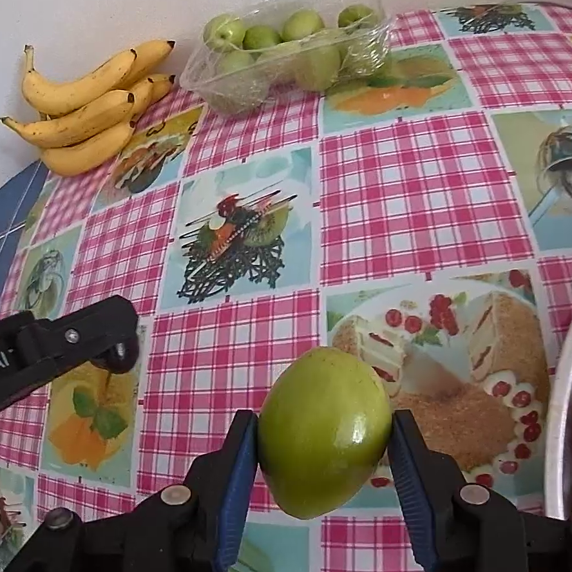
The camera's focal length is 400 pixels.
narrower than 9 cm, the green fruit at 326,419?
Yes
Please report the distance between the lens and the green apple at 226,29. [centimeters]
28.8 cm
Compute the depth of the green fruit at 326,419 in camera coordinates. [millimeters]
102 mm
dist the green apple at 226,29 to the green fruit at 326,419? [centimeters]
36.2 cm
